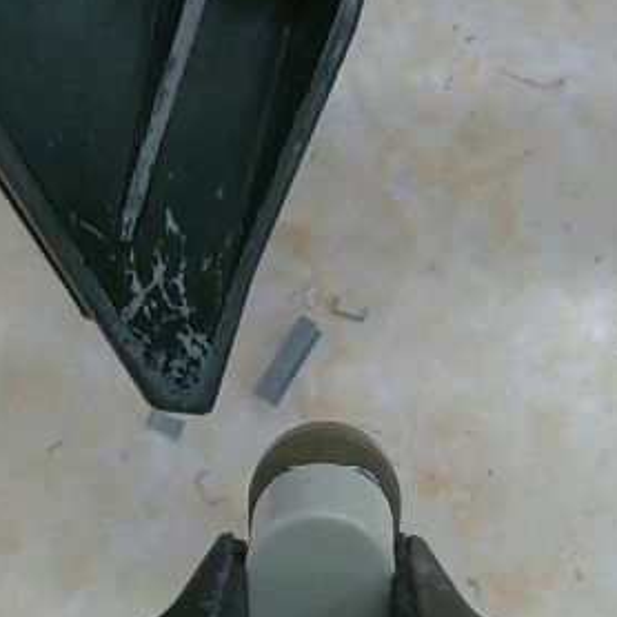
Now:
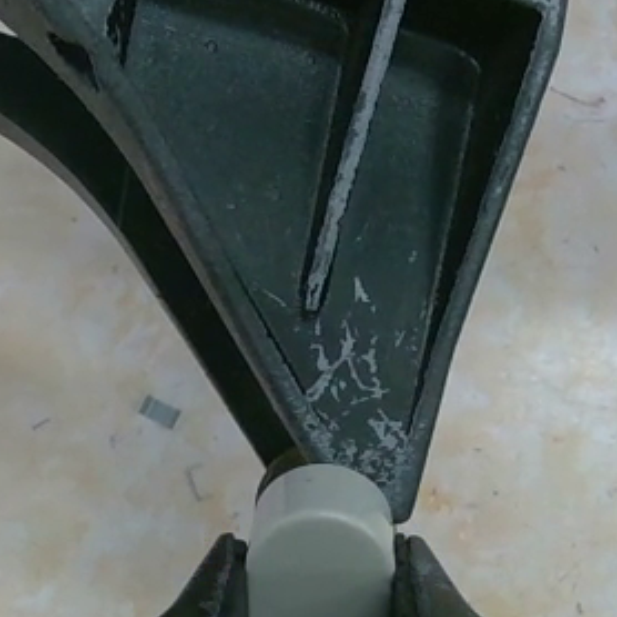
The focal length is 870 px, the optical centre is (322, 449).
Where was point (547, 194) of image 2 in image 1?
[515, 179]
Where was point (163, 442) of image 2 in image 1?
[171, 453]
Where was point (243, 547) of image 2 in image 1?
on the gripper
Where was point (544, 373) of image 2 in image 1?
[527, 353]
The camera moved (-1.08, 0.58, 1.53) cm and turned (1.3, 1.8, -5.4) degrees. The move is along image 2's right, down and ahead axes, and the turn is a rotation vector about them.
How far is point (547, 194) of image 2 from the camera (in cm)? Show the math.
In image 1: (515, 179)
Lens distortion: small
Corrected for the turn = (515, 179) rotated by (-1.3, -1.8, 5.4) degrees = (509, 220)
Disparity in x = 509 − 547 = -38 px
Pixels from centre = 509 − 322 = 187 px
Depth = (focal length × move right − pixels from centre × move ahead) ÷ disparity = (870 × (-1.08) − 187 × 1.53) ÷ (-38) = (-939.6 − 286.11) ÷ (-38) = -1225.71 ÷ (-38) = 32.3 cm
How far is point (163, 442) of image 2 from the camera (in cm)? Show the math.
In image 1: (171, 453)
Lens distortion: small
Corrected for the turn = (171, 453) rotated by (-1.3, -1.8, 5.4) degrees = (142, 457)
Disparity in x = 142 − 163 = -21 px
Pixels from centre = 142 − 322 = -180 px
Depth = (focal length × move right − pixels from centre × move ahead) ÷ disparity = (870 × (-1.08) − (-180) × 1.53) ÷ (-21) = (-939.6 − (-275.4)) ÷ (-21) = -664.2 ÷ (-21) = 31.6 cm
